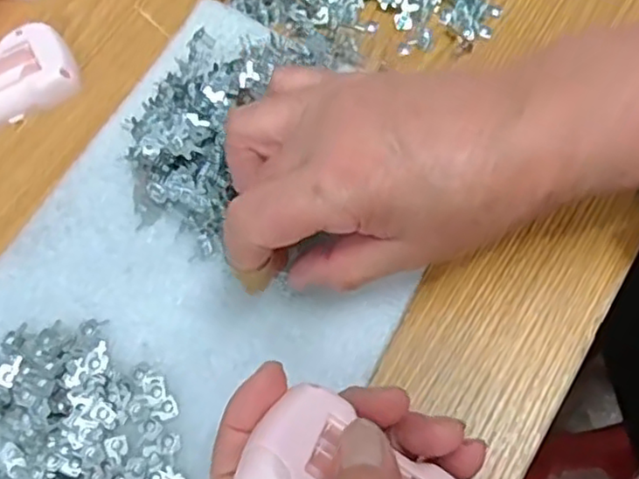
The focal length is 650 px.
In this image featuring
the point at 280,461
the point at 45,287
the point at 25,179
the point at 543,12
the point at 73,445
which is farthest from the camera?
the point at 543,12

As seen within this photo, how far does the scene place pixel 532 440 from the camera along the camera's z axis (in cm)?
28.2

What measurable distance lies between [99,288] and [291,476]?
0.152 meters

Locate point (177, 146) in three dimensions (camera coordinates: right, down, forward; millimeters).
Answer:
(-70, -46, 317)

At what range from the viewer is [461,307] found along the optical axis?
0.309 m

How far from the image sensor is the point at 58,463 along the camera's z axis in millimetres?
272

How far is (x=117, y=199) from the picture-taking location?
329 mm

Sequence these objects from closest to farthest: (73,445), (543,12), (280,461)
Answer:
(280,461) < (73,445) < (543,12)

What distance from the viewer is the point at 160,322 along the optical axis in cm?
30.2

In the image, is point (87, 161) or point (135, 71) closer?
point (87, 161)

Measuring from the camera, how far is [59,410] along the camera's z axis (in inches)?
11.08

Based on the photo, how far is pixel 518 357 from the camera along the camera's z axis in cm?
29.8

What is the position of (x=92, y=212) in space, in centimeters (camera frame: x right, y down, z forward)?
(-11.6, -1.3, 32.7)

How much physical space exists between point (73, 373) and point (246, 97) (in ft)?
0.499

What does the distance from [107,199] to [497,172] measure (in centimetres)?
19.7

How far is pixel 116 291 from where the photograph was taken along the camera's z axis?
0.309m

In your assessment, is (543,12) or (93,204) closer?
(93,204)

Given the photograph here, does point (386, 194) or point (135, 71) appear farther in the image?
point (135, 71)

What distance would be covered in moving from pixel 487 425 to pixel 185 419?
13.2 centimetres

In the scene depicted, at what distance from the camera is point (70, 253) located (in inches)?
12.52

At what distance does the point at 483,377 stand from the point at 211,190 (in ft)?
0.503

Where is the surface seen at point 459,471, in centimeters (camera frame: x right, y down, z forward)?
(5.2, 8.7, 24.3)

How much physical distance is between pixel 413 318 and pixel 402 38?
0.169m
